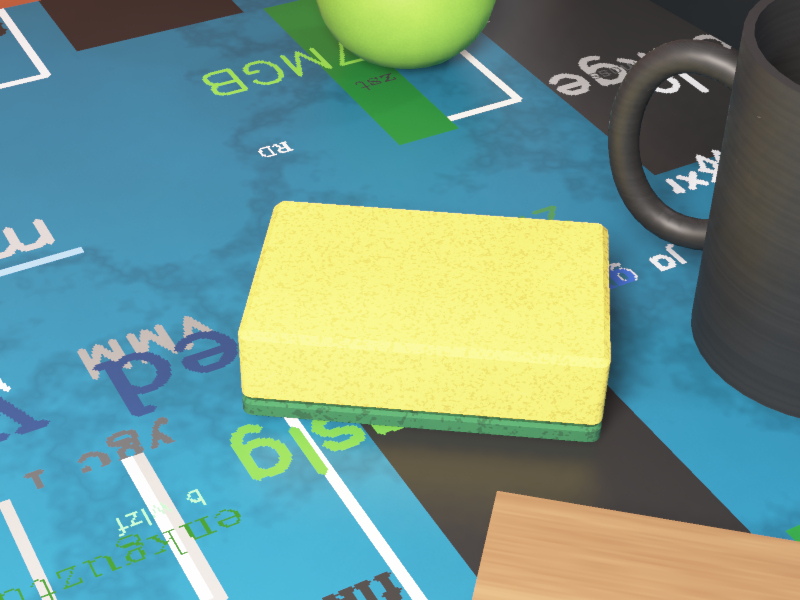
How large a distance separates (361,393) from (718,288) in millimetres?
112

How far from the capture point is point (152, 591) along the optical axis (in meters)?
0.384

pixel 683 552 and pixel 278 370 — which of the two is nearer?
pixel 683 552

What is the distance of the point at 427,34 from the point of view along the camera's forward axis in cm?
56.1

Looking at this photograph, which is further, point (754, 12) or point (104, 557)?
point (754, 12)

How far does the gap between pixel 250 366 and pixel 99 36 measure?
0.798ft

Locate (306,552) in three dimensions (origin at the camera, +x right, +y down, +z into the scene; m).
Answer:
(-0.025, 0.067, 0.395)

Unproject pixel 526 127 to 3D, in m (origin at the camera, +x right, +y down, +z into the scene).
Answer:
(0.048, -0.066, 0.563)

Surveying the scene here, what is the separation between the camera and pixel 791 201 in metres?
0.401

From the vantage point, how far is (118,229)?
50.7 centimetres

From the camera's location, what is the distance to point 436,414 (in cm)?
42.9

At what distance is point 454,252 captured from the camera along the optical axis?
448mm

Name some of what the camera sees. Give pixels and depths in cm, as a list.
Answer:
- sponge [429,321]: 42.2 cm

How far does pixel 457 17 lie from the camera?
562 millimetres

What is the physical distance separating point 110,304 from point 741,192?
7.90 inches

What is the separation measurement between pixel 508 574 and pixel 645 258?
0.587 ft

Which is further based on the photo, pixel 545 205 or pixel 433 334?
pixel 545 205

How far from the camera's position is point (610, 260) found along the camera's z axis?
1.636 feet
